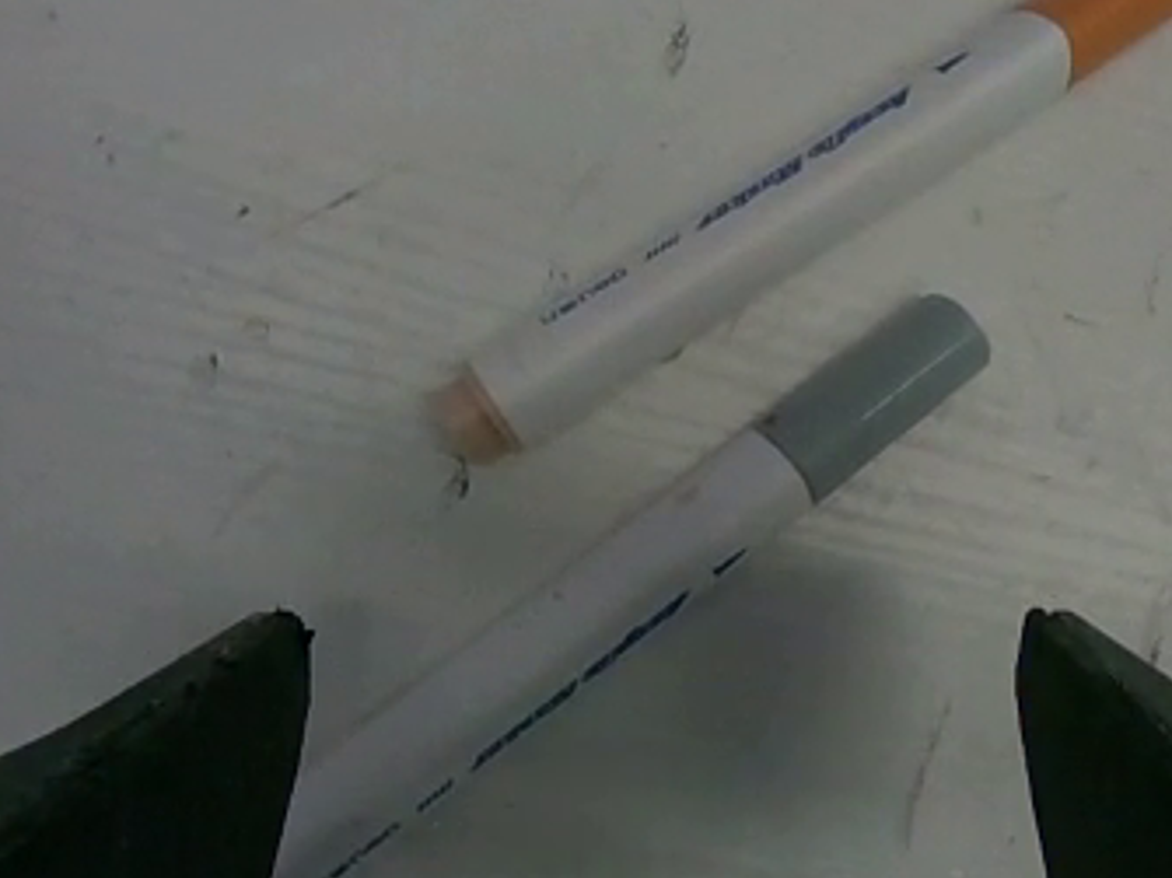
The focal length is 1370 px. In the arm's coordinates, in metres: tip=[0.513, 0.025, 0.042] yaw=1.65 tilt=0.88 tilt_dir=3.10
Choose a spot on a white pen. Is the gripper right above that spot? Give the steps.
White pen: at (655, 561)
Where the gripper would land: (665, 613)
Gap right in the picture: about -0.002 m
Gap up in the picture: about 0.006 m
Picture right, in the arm's axes = (cos(yaw), sin(yaw)) = (cos(1.65), sin(1.65)) = (-0.079, 0.997)
Picture up, in the arm's axes = (-sin(yaw), cos(yaw)) = (-0.997, -0.079)
Move = gap right * picture right + gap up * picture up = -0.002 * (-0.079, 0.997) + 0.006 * (-0.997, -0.079) = (-0.006, -0.002) m
Target = tip + move = (0.513, 0.025) + (-0.006, -0.002) = (0.507, 0.023) m
Distance to move = sqrt((-0.006)^2 + (-0.002)^2) = 0.006 m
Lined up (within 0.02 m)? 0.006 < 0.02, so yes
